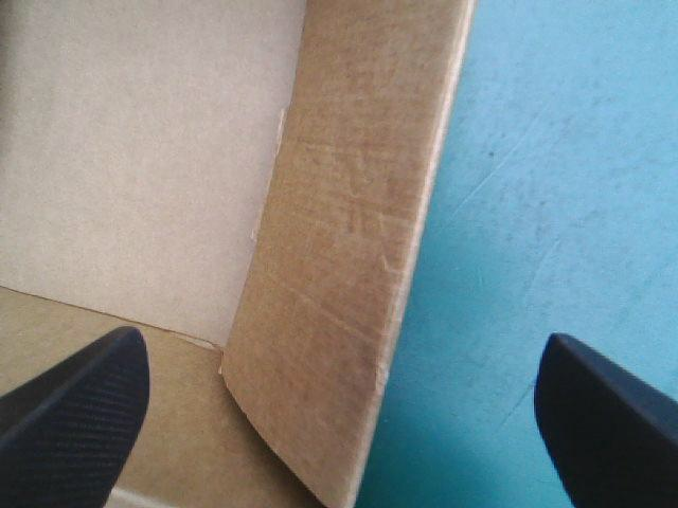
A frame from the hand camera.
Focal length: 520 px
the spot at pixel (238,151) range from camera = 25.0 cm
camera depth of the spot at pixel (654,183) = 22.4 cm
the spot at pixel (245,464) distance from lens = 18.1 cm
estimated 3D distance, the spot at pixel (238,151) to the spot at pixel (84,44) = 9.2 cm
